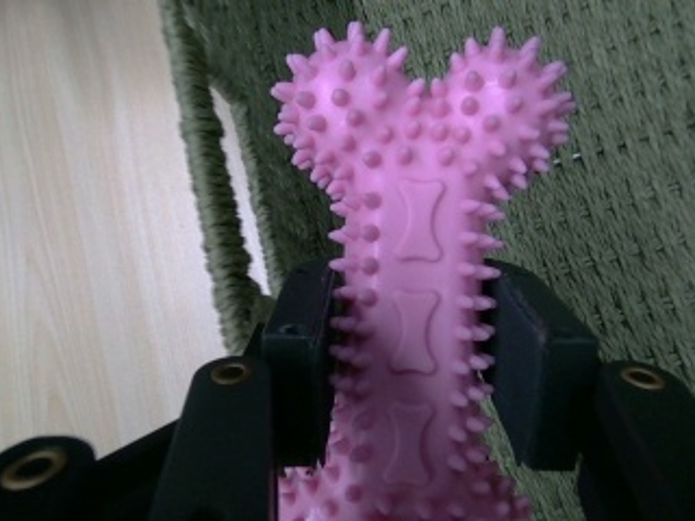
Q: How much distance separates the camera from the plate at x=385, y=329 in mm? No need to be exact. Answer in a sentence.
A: I don't see any plate in this image.
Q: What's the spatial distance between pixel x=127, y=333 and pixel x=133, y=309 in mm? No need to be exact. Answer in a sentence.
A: The Euclidean distance from pixel x=127, y=333 to pixel x=133, y=309 measures 14 millimetres.
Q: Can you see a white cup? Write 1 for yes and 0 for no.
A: 0
